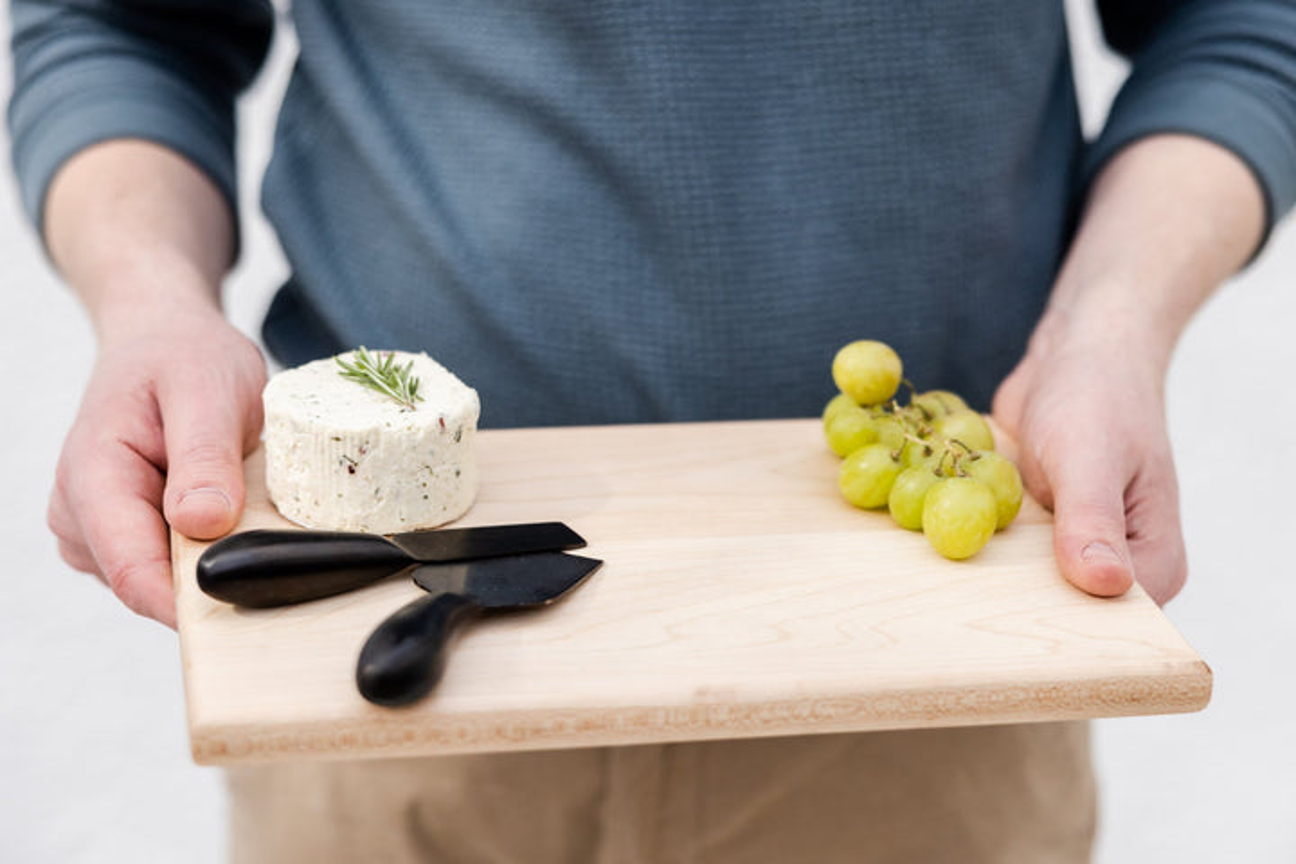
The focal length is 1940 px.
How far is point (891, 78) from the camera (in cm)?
80.0
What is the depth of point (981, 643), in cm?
65.6
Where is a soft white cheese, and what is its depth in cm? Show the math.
Position in the image: (369, 449)
Opposite edges: (265, 443), (474, 456)
Size in pixels = sqrt((474 - 265)^2 + (456 - 443)^2) = 209 px
True size: about 7.6 cm
Depth = focal length * true size / size in pixels = 1940 * 7.6 / 209 = 70.5 cm
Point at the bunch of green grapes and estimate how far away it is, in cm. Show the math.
Position in the image: (917, 454)
Opposite edges: (832, 364), (994, 531)
Size in pixels = sqrt((994 - 832)^2 + (531 - 364)^2) = 233 px
True size: about 8.8 cm
Depth = focal length * true size / size in pixels = 1940 * 8.8 / 233 = 73.3 cm
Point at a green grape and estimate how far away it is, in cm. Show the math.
Position in the image: (960, 517)
Opposite edges: (953, 558), (967, 477)
Size in pixels = sqrt((967 - 953)^2 + (558 - 477)^2) = 82 px
True size: about 2.9 cm
Depth = focal length * true size / size in pixels = 1940 * 2.9 / 82 = 68.6 cm
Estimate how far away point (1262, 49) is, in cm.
85.9
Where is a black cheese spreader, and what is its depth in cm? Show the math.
Position in the image: (355, 558)
Opposite edges: (197, 573), (575, 533)
Size in pixels = sqrt((575 - 197)^2 + (573 - 533)^2) = 380 px
True size: about 12.9 cm
Depth = focal length * true size / size in pixels = 1940 * 12.9 / 380 = 65.9 cm
